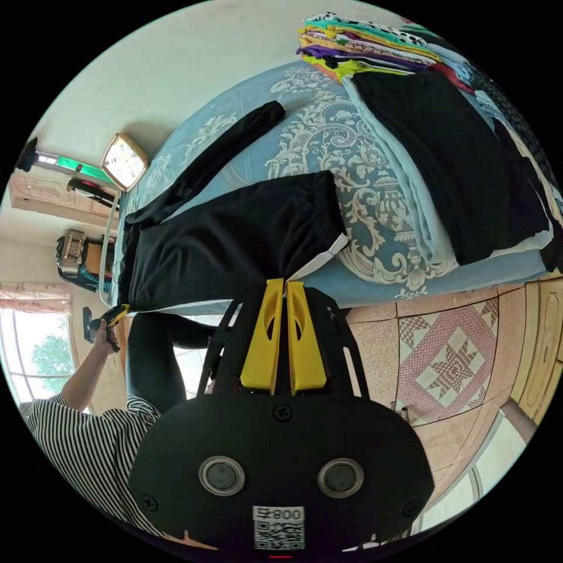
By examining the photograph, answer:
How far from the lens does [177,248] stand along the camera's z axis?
316 mm

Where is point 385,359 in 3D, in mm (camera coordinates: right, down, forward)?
(420, 301, 560)

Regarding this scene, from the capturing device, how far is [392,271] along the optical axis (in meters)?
0.17

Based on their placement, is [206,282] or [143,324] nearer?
[206,282]

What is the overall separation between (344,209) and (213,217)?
0.751ft

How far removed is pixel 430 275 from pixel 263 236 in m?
0.23

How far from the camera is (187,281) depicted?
291 millimetres

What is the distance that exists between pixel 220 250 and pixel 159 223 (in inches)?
12.79

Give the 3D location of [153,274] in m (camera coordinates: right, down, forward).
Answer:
(-0.358, -0.034, 0.367)

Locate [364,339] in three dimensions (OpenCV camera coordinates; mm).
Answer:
(329, 215, 602)

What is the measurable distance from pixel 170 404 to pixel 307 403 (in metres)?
0.46

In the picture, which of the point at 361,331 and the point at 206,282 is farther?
the point at 361,331

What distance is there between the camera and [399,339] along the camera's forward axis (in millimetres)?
543

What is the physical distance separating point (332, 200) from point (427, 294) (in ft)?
0.61

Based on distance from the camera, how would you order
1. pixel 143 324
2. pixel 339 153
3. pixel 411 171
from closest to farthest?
1. pixel 411 171
2. pixel 339 153
3. pixel 143 324

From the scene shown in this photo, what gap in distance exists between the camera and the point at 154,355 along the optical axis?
0.35 metres

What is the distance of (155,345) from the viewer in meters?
0.37

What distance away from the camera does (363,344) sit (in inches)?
23.68

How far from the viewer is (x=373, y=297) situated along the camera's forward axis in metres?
0.20

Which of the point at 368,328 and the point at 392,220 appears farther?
the point at 368,328

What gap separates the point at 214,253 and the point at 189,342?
0.45m

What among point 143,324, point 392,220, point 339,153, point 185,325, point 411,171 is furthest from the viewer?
point 185,325

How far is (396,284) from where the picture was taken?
0.575 ft
